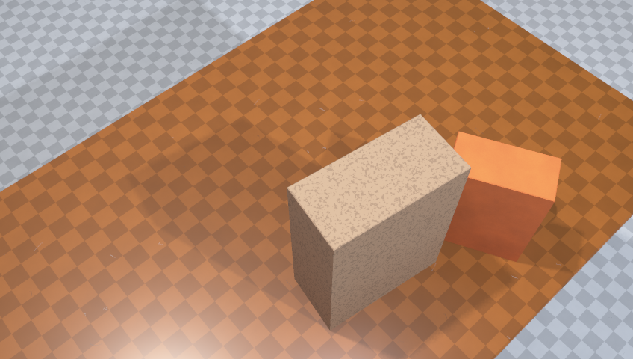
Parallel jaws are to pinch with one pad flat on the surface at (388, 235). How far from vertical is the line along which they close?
About 90°.
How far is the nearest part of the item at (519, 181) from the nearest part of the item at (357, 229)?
About 0.014 metres.
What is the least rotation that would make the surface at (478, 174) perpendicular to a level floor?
About 89°.
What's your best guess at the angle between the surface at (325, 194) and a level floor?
About 0°.
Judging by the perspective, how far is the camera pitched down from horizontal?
About 57°.
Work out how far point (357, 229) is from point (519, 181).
About 0.198 metres.
